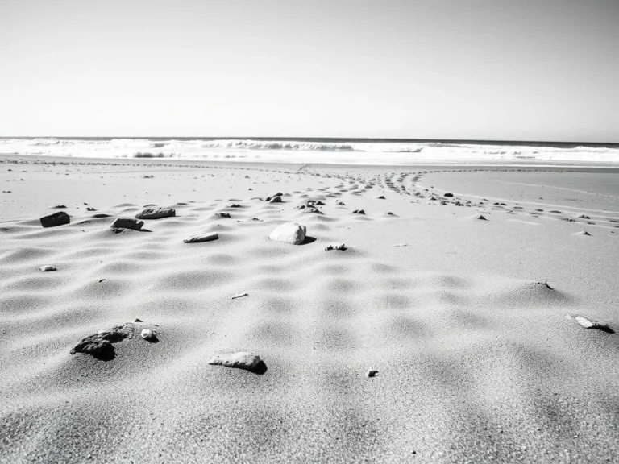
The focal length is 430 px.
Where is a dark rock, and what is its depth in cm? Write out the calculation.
Location: (155, 213)
Opposite edges: (135, 215), (176, 211)
Size in pixels = √((176 - 135)² + (215 - 211)²) = 41 px
Real size ≈ 22.7 cm
Distance from the camera = focal length · real size / size in pixels = 430 · 22.7 / 41 = 238.1 cm
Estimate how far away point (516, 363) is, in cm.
108.5
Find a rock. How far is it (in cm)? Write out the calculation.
Location: (101, 343)
Opposite edges: (71, 354), (128, 332)
Size in pixels = √((128 - 71)² + (354 - 332)²) = 61 px
Real size ≈ 15.5 cm
Distance from the camera = focal length · real size / size in pixels = 430 · 15.5 / 61 = 109.3 cm
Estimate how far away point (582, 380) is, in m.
1.033
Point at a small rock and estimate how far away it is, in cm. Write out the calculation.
Location: (239, 362)
Opposite edges: (209, 359), (265, 366)
Size in pixels = √((265 - 209)² + (366 - 359)²) = 56 px
Real size ≈ 14.0 cm
Distance from the camera = focal length · real size / size in pixels = 430 · 14.0 / 56 = 107.5 cm
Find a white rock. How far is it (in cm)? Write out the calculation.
Location: (288, 234)
Opposite edges: (269, 234), (305, 233)
Size in pixels = √((305 - 269)² + (234 - 233)²) = 36 px
Real size ≈ 16.2 cm
Distance from the camera = focal length · real size / size in pixels = 430 · 16.2 / 36 = 193.5 cm
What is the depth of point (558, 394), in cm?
99.4
